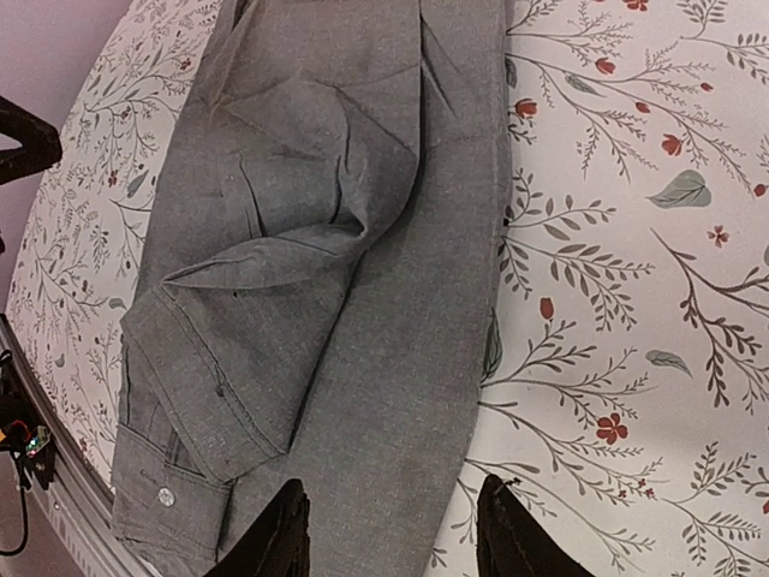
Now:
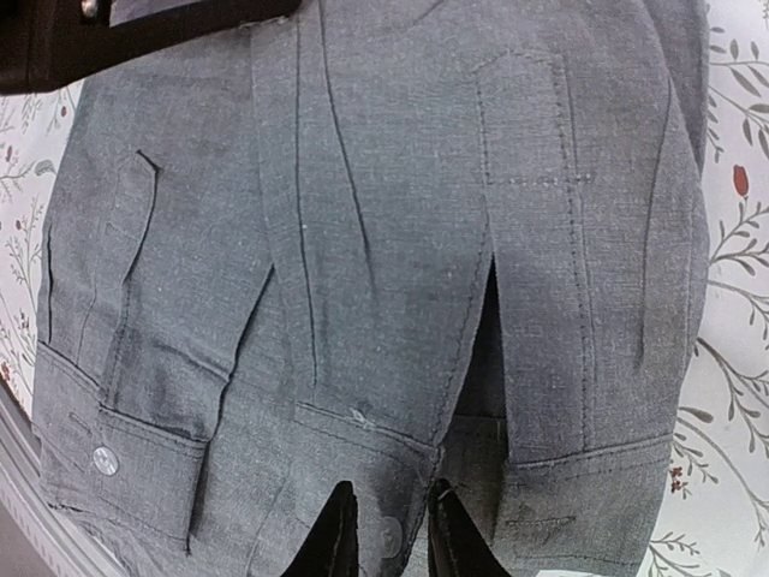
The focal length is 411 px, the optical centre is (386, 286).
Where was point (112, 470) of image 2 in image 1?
[170, 502]
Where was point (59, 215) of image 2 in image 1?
[134, 340]
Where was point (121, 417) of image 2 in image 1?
[179, 469]
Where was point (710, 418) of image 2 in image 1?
[537, 470]
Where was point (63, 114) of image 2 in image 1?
[128, 267]
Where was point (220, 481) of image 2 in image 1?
[238, 510]
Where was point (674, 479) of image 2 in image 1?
hidden
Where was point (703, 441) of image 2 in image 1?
[535, 486]
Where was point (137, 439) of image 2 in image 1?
[188, 482]
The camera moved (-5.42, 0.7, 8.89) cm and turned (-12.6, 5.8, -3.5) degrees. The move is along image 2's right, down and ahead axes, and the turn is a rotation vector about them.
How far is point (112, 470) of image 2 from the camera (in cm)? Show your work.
In image 1: (170, 502)
Lens distortion: too large to triangulate
Estimated depth ≈ 12.3 cm
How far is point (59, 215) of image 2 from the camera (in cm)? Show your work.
In image 1: (134, 340)
Lens distortion: too large to triangulate
Estimated depth ≈ 14.7 cm
